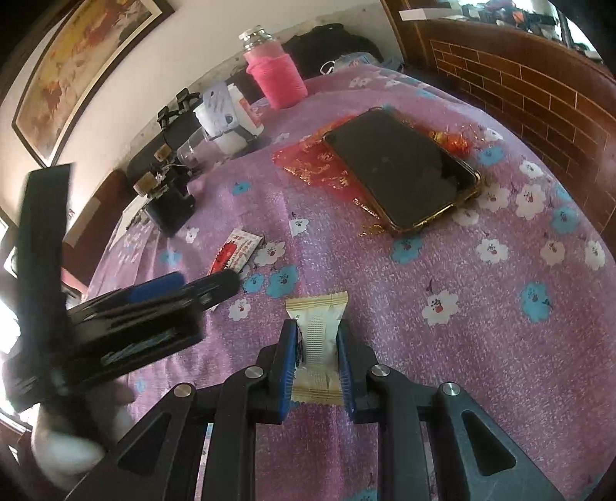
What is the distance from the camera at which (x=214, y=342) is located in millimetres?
162

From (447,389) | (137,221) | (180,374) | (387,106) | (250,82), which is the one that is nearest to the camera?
(447,389)

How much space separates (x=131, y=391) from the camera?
177mm

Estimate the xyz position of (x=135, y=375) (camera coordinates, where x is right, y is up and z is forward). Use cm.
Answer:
(-19.7, -12.3, 18.6)

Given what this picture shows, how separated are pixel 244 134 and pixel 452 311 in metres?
0.358

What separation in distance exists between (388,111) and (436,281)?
0.186 metres

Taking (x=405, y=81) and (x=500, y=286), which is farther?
(x=405, y=81)

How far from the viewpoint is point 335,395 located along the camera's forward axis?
99mm

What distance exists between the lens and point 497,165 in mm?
123

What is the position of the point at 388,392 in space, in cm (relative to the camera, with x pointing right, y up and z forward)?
(2.3, -4.0, 6.5)

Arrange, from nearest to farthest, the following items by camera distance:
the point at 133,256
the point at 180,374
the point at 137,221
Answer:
the point at 180,374 → the point at 133,256 → the point at 137,221

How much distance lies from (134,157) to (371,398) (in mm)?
2004

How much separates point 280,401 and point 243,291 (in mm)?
120

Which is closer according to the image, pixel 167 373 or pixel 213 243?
pixel 167 373

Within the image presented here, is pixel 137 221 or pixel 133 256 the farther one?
pixel 137 221

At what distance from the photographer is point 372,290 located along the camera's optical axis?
13.4 cm

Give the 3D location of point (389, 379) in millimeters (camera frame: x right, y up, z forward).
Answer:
(25, -39, 71)

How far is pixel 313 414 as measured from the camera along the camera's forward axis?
0.108 m

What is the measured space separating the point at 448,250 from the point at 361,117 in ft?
0.575

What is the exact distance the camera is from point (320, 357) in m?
0.105

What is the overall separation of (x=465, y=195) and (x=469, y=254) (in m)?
0.040

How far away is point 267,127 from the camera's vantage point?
1.116 ft

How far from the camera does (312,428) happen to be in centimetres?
10.4
